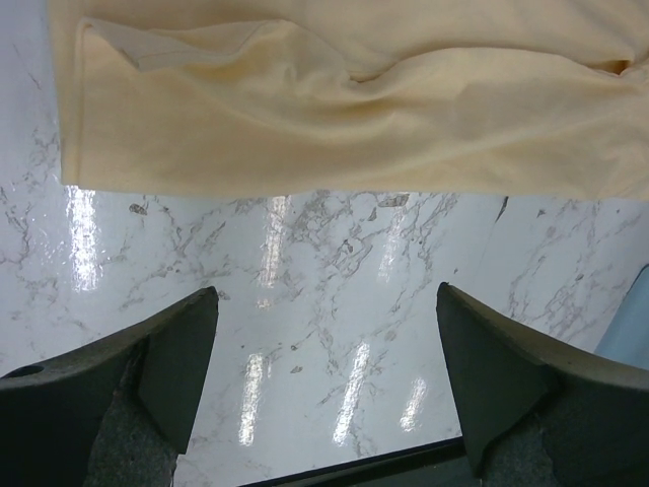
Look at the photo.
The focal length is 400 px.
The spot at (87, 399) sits 7.0cm from the camera.
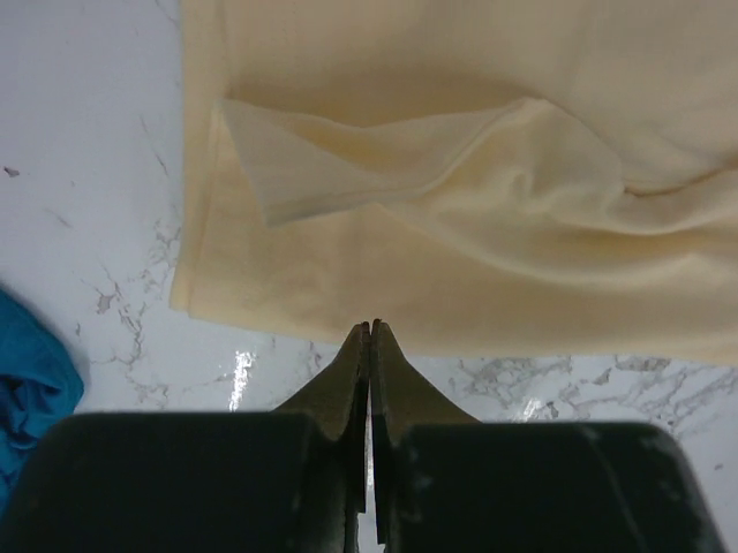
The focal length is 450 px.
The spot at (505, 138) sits 15.2cm from the camera.
